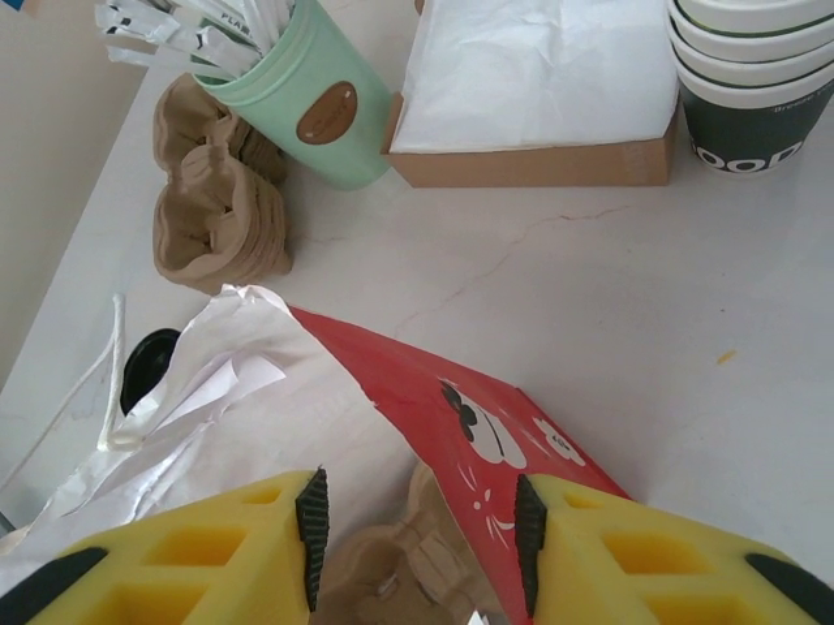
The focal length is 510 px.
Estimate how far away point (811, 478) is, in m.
0.274
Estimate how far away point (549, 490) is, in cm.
8.1
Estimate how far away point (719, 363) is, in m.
0.308
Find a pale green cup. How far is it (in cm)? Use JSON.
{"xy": [314, 97], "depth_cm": 37.9}
